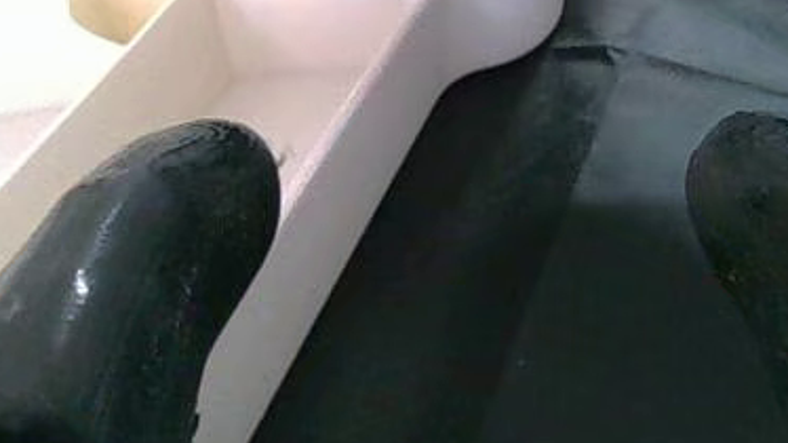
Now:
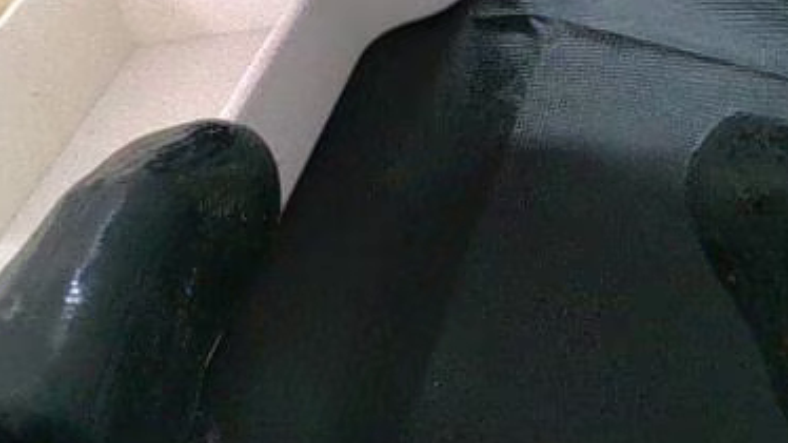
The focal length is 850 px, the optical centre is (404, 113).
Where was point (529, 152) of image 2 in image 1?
[600, 175]
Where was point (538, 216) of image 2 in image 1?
[611, 225]
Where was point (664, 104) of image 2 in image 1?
hidden
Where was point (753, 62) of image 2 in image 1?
out of view
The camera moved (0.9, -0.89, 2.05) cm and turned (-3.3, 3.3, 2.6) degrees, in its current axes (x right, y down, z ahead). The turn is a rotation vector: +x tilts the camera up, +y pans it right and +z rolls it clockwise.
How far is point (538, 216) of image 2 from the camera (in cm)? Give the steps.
Match in image 1: (611, 225)
Lens distortion: small
With the camera's turn undone = (611, 225) rotated by (3.3, -3.3, -2.6) degrees = (562, 166)
Parallax in y = 166 - 216 = -50 px
Pixels from centre = 166 - 113 = 53 px
Depth = (focal length * move down - pixels from centre * move ahead) / parallax = (850 * (-0.89) - 53 * 2.05) / (-50) = (-756.5 - 108.65) / (-50) = -865.15 / (-50) = 17.3 cm
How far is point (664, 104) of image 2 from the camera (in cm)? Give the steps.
Match in image 1: hidden, so can't triangulate
Depth by eye ≈ 19.3 cm
